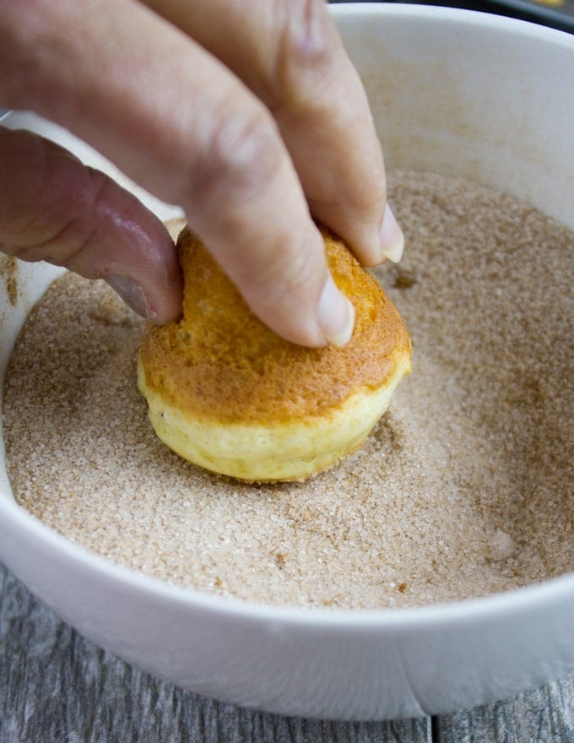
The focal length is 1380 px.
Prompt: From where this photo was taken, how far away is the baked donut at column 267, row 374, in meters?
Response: Roughly 0.240 m

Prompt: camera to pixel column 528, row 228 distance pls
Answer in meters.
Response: Roughly 0.301 m

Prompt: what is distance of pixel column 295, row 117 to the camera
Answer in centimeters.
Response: Roughly 23.2 cm

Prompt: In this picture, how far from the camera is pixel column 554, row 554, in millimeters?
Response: Roughly 252 mm

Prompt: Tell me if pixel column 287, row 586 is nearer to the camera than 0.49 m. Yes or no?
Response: Yes

